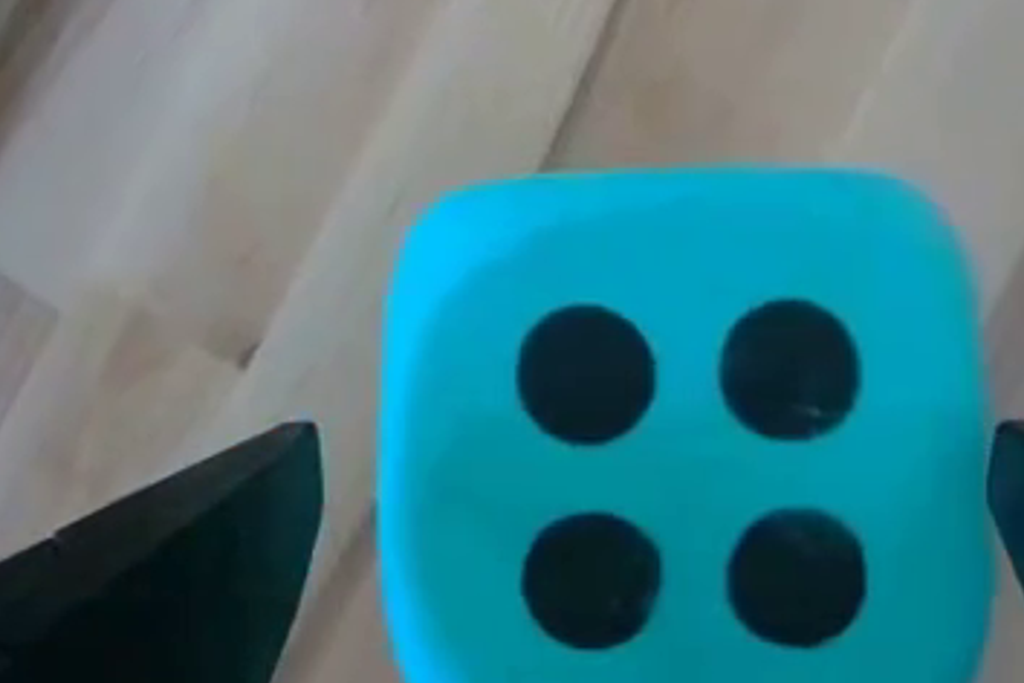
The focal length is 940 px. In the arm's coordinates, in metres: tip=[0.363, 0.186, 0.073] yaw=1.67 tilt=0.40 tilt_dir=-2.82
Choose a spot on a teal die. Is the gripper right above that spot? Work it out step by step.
Teal die: at (687, 432)
Where the gripper would land: (662, 449)
Offset right in the image ≈ 0.003 m
Offset up in the image ≈ 0.002 m
Image right, in the arm's axes = (cos(yaw), sin(yaw)) = (cos(1.67), sin(1.67)) = (-0.099, 0.995)
Image up, in the arm's axes = (-sin(yaw), cos(yaw)) = (-0.995, -0.099)
Move = offset right × image right + offset up × image up = 0.003 × (-0.099, 0.995) + 0.002 × (-0.995, -0.099) = (-0.002, 0.003) m
Goal = tip + move = (0.363, 0.186) + (-0.002, 0.003) = (0.361, 0.189) m
Distance to move = √((-0.002)² + 0.003²) = 0.004 m
Lined up (within 0.02 m)? 0.004 < 0.02, so yes
